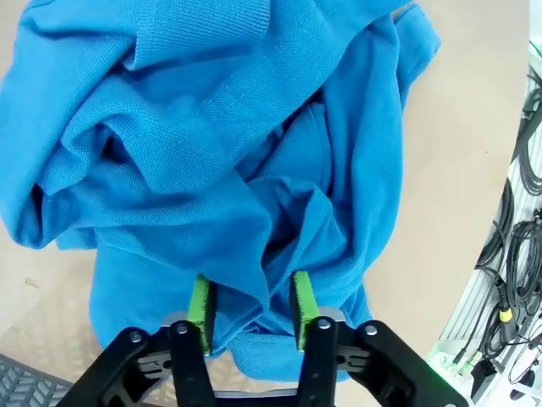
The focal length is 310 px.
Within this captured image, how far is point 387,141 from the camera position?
144 mm

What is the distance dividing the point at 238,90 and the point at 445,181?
21.6 centimetres

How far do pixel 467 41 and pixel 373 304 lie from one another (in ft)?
0.855

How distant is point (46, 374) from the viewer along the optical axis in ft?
0.646

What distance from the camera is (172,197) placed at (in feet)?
0.398

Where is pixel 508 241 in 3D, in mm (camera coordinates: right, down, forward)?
(474, 72, 479)

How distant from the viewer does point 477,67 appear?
0.734 feet

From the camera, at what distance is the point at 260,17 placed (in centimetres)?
8.7

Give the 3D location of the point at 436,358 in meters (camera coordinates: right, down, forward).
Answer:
(0.324, 0.299, 0.487)

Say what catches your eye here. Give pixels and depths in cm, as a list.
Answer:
- blue cloth (255,170): 14.6 cm

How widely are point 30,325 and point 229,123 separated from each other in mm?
239

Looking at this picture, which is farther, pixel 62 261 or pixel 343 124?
pixel 62 261

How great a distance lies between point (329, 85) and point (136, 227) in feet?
0.382

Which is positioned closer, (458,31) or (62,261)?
(62,261)

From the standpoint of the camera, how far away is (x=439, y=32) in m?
0.206

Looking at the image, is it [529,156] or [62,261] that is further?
[529,156]

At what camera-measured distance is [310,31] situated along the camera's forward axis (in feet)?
0.349

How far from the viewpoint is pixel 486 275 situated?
0.484 m
